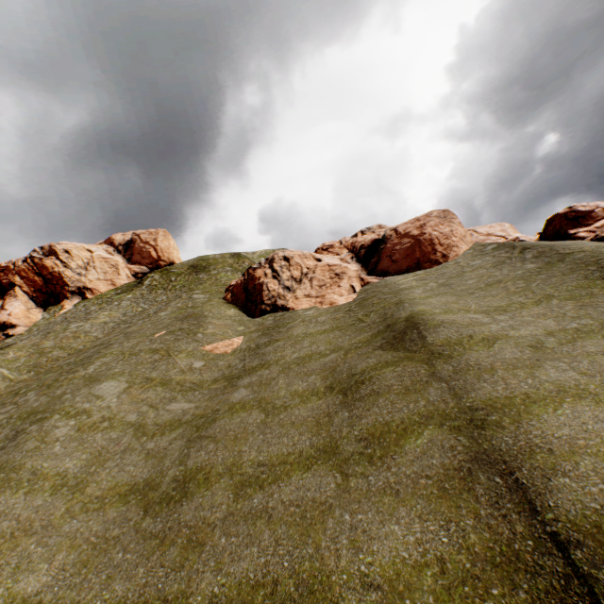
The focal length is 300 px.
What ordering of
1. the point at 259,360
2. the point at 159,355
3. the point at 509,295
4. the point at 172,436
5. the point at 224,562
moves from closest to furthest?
the point at 224,562 < the point at 172,436 < the point at 509,295 < the point at 259,360 < the point at 159,355

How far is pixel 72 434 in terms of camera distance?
43.3 feet

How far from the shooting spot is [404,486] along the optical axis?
6398 mm

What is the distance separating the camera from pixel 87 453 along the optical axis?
39.6 ft

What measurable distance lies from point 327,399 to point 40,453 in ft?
38.7

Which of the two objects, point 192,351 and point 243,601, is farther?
point 192,351

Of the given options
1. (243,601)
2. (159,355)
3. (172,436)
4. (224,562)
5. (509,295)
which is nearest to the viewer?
(243,601)

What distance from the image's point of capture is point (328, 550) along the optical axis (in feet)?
18.9

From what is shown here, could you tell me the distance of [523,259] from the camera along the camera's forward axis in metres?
17.1

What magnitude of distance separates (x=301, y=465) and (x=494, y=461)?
4.60 meters

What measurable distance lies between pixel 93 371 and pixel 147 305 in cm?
2049

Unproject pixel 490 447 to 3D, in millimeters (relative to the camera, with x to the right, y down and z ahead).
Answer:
(3931, 3044, 6305)

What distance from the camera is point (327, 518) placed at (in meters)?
6.42

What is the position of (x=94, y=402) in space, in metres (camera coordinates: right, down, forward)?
(-10.56, 5.12, 15.40)

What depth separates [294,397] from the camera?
11.7 m

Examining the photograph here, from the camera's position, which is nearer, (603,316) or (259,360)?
(603,316)

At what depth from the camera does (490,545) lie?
15.7 ft

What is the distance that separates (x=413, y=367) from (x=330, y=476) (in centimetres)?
451

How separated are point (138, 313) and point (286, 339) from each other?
2573cm

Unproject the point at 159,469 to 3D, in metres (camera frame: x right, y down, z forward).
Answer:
(-4.91, 5.75, 10.37)

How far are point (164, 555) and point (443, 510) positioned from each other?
6.48 meters

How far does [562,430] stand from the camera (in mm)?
6035
